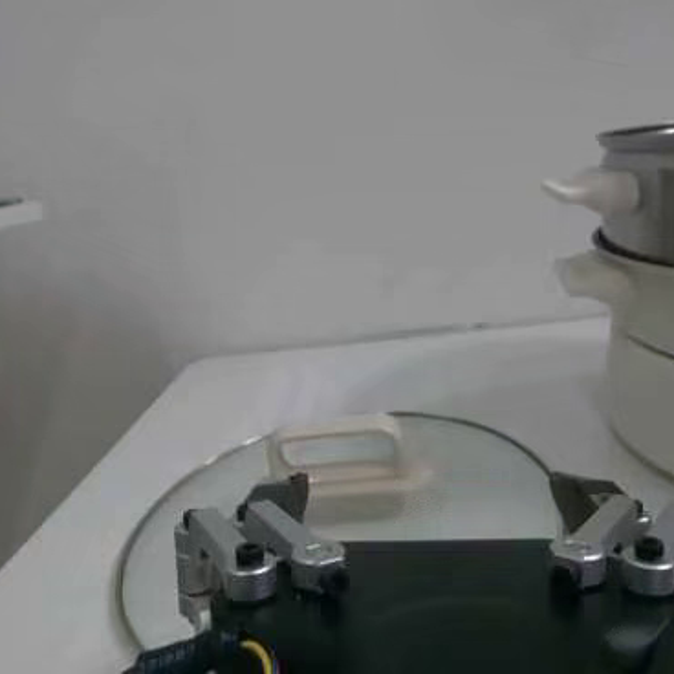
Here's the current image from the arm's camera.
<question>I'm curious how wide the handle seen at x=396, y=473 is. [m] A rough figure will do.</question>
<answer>0.05 m</answer>
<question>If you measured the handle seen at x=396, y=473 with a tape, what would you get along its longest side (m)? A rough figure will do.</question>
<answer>0.09 m</answer>
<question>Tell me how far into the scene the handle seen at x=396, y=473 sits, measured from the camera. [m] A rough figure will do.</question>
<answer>0.38 m</answer>
